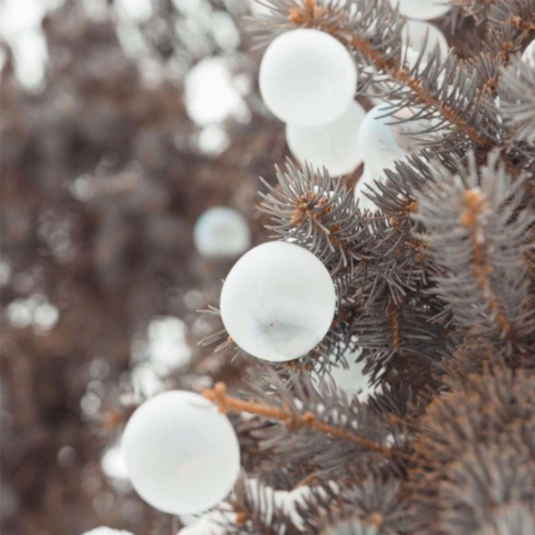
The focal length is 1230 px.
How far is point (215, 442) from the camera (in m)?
0.654
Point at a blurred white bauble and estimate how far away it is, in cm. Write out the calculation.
Pixel: (181, 453)
Opposite edges: (155, 396), (205, 508)
Size in the image = √((205 − 155)² + (508 − 396)²) = 123 px
Physical size ≈ 6.6 cm
Depth = focal length × physical size ÷ size in the image = 1230 × 6.6 ÷ 123 = 66.0 cm
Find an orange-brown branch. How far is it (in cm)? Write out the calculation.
Pixel: (292, 419)
Opposite edges: (204, 392), (409, 457)
Size in the image = √((409 − 204)² + (457 − 392)²) = 215 px
Physical size ≈ 11.2 cm
Depth = focal length × physical size ÷ size in the image = 1230 × 11.2 ÷ 215 = 64.1 cm
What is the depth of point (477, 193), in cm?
60.2
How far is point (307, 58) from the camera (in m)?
0.769
